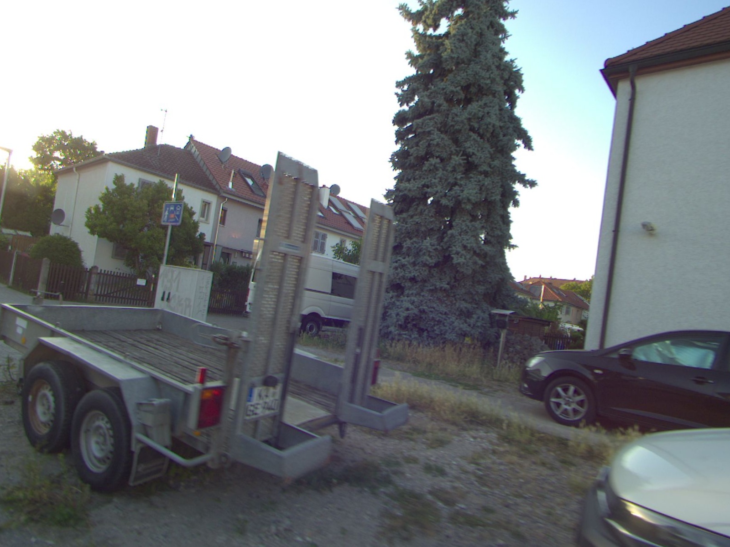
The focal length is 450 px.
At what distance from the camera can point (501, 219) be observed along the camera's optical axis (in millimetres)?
12221

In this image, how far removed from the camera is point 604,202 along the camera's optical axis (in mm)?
8709

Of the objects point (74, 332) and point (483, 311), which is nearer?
point (74, 332)

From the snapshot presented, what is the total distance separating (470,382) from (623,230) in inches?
153

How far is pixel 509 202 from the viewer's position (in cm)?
1201

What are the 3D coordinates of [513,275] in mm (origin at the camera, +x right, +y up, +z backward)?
(4250, -53, -13083)

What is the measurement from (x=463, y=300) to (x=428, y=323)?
107 centimetres

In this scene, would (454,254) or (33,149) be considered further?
(33,149)

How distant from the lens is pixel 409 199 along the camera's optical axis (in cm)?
1246

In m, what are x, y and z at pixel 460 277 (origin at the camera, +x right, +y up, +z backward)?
(2.33, -0.10, -11.07)

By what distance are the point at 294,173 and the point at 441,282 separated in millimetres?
8576

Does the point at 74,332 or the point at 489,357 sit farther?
the point at 489,357

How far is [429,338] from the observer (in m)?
10.7

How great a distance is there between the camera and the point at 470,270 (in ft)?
34.4

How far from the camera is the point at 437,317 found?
10702 mm

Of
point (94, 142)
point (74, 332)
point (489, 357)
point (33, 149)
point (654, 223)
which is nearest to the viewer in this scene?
point (74, 332)

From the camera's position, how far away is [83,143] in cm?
4938

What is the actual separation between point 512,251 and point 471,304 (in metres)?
2.00

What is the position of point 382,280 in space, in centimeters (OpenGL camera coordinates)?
(16, -6, -406)

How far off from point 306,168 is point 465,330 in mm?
7985

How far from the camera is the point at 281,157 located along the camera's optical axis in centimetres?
270

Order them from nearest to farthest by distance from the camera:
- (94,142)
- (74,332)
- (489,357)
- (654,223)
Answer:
(74,332) < (654,223) < (489,357) < (94,142)

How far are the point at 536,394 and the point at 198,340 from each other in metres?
4.50
